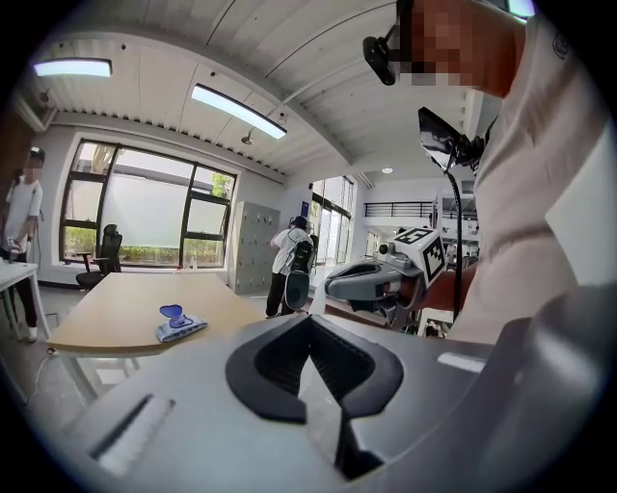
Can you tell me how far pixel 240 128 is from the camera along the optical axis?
1.95m

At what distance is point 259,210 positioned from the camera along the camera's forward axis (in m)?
3.03

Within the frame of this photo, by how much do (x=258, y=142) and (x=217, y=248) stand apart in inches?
98.63

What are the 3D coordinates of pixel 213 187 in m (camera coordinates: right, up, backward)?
(-2.155, 1.304, -2.892)

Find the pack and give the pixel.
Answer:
(180, 328)

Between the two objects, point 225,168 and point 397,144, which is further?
point 225,168

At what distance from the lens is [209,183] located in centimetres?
281.2

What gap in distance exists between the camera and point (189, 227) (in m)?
2.61

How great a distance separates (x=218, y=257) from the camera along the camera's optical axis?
316.8 cm

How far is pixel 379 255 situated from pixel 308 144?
285.5cm

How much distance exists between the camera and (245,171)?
3.14m

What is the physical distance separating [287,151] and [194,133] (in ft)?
6.18

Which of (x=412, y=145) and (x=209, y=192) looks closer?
(x=412, y=145)

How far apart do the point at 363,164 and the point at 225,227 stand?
330.2 centimetres

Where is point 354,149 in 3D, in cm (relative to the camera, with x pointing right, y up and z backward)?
(86.4, 172.6, -232.2)

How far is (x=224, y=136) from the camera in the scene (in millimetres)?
2120

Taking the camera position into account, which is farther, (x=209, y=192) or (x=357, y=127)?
(x=209, y=192)

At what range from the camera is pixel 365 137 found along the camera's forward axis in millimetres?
1920
